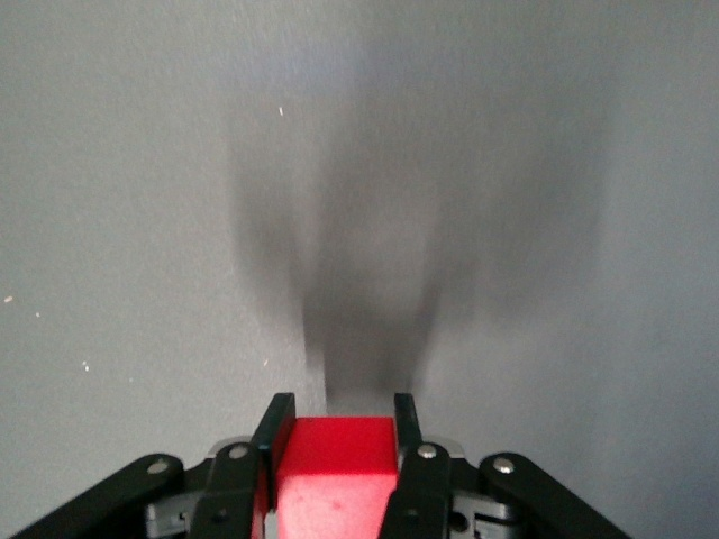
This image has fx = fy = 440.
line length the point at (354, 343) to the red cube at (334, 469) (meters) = 0.063
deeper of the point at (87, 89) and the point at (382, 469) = point at (87, 89)
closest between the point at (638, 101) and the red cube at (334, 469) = red cube at (334, 469)
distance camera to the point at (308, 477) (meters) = 0.123
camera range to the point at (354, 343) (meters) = 0.181
